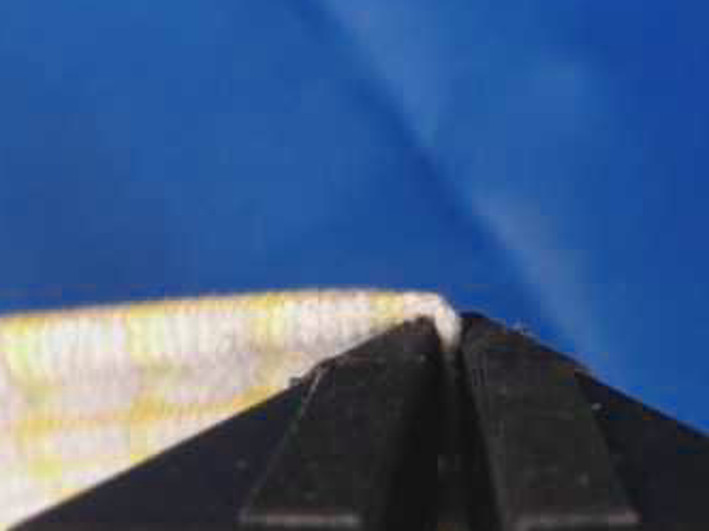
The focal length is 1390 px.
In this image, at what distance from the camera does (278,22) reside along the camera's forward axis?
14.11 inches

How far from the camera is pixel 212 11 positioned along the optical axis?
1.192 ft

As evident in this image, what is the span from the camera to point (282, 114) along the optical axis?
34.6 centimetres

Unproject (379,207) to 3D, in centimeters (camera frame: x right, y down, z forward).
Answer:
(0.6, -1.4, 33.1)

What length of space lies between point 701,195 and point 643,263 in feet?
0.07

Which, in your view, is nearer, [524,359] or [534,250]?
[524,359]

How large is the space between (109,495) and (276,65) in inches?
10.58

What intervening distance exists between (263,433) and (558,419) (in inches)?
0.90

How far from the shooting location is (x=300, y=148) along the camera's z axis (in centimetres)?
34.1

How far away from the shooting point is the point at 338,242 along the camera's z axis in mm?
328

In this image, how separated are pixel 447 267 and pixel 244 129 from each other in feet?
0.21

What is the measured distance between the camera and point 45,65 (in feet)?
1.19

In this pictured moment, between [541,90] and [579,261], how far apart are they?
0.05 m

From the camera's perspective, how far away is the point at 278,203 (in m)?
0.34

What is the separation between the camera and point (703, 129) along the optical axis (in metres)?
0.33

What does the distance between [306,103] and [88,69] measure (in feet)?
0.19

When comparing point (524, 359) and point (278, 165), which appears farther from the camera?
point (278, 165)

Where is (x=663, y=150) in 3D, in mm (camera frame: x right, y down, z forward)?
(73, -27, 326)

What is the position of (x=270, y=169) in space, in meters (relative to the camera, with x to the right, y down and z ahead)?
(-0.020, -0.023, 0.340)

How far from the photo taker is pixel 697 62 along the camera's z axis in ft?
1.10

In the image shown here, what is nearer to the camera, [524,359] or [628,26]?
[524,359]
